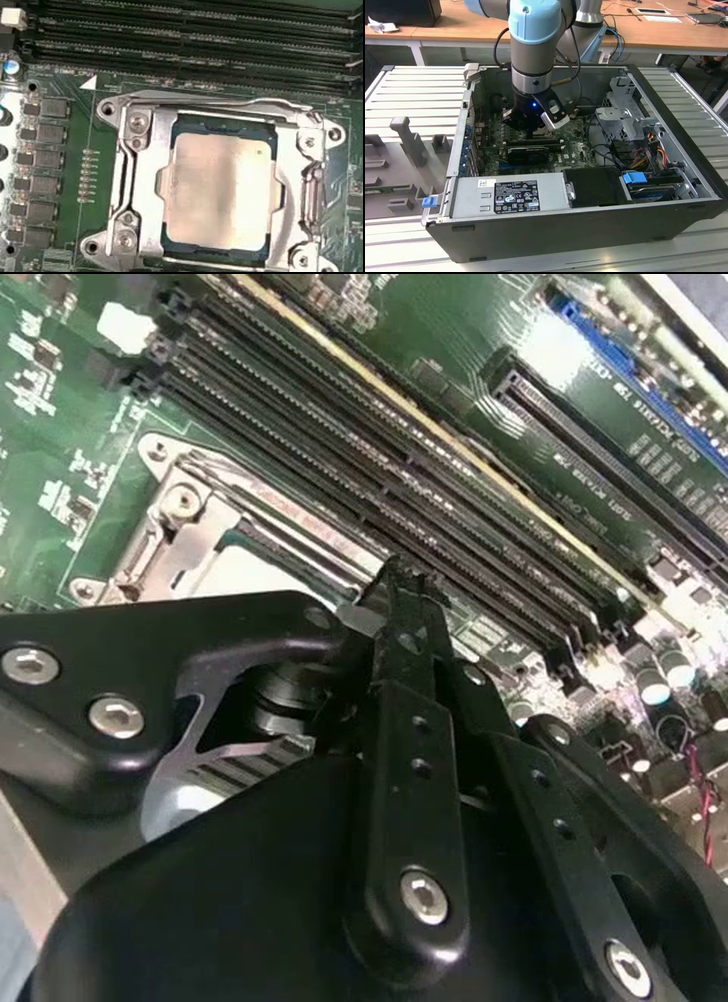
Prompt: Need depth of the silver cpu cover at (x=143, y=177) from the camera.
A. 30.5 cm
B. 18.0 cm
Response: B

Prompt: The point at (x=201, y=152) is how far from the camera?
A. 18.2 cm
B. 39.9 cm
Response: A

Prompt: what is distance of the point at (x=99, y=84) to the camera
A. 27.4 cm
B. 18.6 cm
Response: B

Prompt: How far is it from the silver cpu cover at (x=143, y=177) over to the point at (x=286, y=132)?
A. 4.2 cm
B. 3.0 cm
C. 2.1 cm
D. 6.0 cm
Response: D

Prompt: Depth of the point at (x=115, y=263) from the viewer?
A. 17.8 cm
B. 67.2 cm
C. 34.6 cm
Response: A

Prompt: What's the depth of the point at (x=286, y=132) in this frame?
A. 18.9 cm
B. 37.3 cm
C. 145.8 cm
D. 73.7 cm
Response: A

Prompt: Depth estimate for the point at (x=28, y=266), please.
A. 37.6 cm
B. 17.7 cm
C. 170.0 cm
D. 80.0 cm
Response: B

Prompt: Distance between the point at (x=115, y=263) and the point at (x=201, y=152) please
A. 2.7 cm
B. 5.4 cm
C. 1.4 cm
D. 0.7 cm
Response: B

